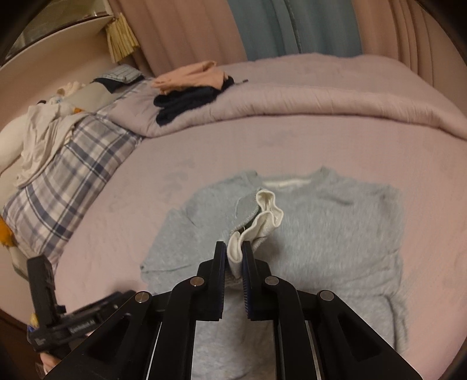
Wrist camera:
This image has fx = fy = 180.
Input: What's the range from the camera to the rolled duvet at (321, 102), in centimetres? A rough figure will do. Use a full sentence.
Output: From the lens, the rolled duvet at (321, 102) is about 42 centimetres away.
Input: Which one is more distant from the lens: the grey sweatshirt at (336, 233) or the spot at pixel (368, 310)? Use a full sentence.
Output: Out of the grey sweatshirt at (336, 233) and the spot at pixel (368, 310), the one further from the camera is the grey sweatshirt at (336, 233).
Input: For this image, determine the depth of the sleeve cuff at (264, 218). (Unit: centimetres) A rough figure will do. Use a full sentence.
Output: Looking through the camera, the sleeve cuff at (264, 218) is about 12 centimetres away.
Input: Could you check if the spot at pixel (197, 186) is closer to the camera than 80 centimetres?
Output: yes
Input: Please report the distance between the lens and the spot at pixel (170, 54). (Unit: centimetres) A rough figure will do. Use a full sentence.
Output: The range from the camera to the spot at pixel (170, 54) is 101 centimetres.
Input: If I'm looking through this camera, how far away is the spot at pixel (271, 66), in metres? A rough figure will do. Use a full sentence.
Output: In camera coordinates, the spot at pixel (271, 66) has a depth of 0.76 metres.
